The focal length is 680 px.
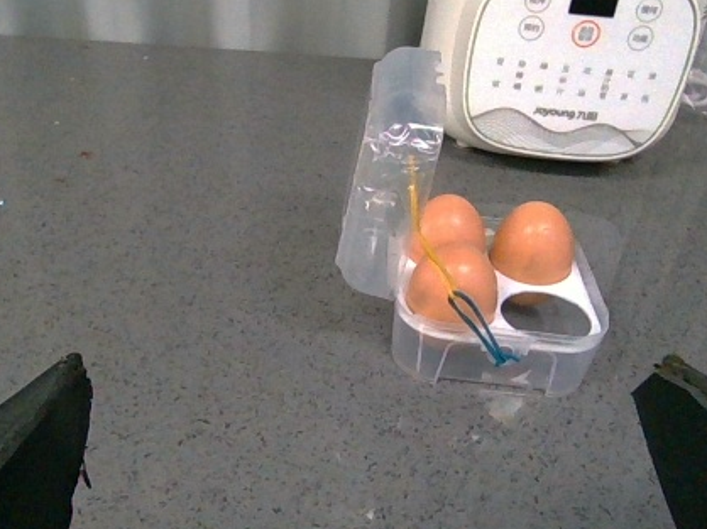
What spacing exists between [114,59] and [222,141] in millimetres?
240

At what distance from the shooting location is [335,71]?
0.716 meters

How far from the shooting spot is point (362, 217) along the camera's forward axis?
0.295m

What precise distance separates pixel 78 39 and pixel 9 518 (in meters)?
0.775

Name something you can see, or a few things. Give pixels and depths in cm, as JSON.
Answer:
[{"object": "box", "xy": [454, 357], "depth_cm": 32.1}]

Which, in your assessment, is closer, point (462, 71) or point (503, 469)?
point (503, 469)

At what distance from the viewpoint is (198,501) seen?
0.866 ft

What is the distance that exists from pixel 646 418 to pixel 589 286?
259 mm

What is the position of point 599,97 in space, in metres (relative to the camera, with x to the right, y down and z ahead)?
(0.177, -0.121, 0.495)

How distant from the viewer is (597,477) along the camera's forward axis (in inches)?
11.65

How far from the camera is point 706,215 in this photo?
50.9 centimetres

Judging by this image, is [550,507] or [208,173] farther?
[208,173]

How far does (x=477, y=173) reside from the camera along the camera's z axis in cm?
53.2

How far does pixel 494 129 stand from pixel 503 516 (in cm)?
31.8

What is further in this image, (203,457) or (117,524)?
(203,457)

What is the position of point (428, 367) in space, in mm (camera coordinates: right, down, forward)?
(35, 49, 329)

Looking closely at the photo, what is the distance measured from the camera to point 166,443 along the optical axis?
0.285m

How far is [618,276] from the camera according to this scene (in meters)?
0.431
